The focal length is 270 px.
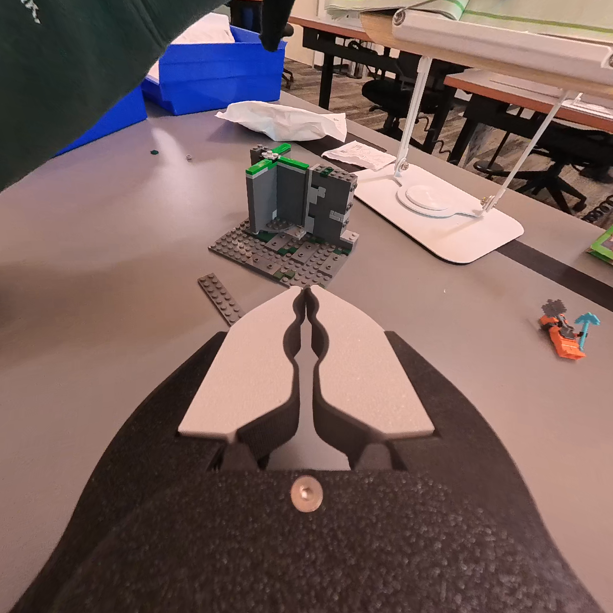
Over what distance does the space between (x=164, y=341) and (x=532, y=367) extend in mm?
298

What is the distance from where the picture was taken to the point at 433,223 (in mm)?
342

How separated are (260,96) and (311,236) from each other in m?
0.51

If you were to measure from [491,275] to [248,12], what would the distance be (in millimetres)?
3936

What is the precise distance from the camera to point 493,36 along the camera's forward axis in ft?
0.75

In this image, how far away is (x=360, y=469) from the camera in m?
0.06

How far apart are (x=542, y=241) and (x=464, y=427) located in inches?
15.84

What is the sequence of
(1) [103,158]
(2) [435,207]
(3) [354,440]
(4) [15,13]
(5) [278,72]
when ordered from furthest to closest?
(5) [278,72], (1) [103,158], (2) [435,207], (4) [15,13], (3) [354,440]

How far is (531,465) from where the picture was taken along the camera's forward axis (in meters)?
0.17

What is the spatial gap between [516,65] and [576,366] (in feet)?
0.89

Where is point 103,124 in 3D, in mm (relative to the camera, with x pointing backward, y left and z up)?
(-416, 316, 284)

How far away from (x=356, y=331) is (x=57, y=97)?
17.9 cm

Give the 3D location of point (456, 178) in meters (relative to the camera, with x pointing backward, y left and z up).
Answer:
(-0.446, -0.252, 0.214)

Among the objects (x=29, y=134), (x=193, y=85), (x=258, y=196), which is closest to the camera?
(x=29, y=134)

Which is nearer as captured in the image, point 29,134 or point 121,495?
point 121,495

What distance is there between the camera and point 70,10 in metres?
0.11

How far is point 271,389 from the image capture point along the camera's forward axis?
0.244ft

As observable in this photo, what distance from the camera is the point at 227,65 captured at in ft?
1.69

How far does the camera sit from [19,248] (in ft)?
0.84

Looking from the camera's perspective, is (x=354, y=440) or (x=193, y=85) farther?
(x=193, y=85)

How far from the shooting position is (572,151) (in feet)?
3.85

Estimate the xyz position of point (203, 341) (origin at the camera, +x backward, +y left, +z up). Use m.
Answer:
(-0.210, 0.081, -0.027)

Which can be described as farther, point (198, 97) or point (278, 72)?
point (278, 72)
